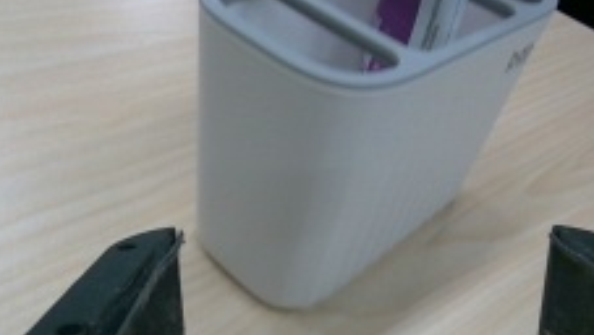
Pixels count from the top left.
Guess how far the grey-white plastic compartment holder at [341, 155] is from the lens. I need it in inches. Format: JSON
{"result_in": 7.1}
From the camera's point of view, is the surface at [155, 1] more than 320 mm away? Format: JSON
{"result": true}
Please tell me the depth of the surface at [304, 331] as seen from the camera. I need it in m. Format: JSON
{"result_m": 0.226}
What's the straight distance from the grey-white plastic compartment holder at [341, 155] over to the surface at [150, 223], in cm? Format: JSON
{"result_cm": 11.5}
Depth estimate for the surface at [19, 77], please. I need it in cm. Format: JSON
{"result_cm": 32.9}
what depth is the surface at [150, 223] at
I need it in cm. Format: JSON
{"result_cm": 25.8}
